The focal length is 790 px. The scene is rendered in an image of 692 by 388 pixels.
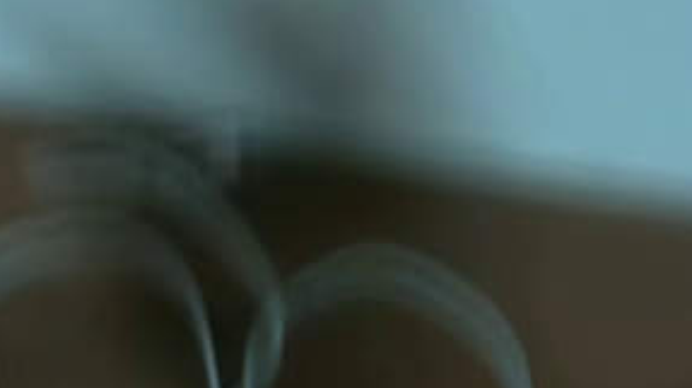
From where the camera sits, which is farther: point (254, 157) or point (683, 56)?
point (254, 157)

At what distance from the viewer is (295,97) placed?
0.305m

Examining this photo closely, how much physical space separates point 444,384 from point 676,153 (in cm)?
11.6

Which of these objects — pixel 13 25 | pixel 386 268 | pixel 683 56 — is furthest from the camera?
pixel 386 268

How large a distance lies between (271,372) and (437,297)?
0.071m

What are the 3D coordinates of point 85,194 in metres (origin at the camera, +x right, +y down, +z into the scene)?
(-0.111, 0.000, 0.320)

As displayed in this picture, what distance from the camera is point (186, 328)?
30.1cm

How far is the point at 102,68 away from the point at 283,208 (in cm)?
9.4

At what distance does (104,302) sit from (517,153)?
17.0cm

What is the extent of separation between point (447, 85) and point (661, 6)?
0.070 meters

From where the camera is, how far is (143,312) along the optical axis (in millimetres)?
301

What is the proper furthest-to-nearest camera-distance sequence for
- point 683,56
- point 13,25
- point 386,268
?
1. point 386,268
2. point 13,25
3. point 683,56

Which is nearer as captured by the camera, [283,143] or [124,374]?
[124,374]

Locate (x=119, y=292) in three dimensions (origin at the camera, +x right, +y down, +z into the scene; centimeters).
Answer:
(-9.1, 4.0, 30.3)

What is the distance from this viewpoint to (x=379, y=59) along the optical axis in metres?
0.278

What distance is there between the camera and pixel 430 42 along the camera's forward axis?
0.876ft

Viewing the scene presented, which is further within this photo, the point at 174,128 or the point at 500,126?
the point at 174,128

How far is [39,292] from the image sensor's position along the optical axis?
299 mm

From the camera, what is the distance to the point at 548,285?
32.5cm

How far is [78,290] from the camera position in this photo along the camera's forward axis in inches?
11.88

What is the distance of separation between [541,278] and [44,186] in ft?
0.677

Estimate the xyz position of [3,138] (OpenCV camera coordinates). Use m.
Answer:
(-0.152, -0.025, 0.328)

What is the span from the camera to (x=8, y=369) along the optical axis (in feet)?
0.931
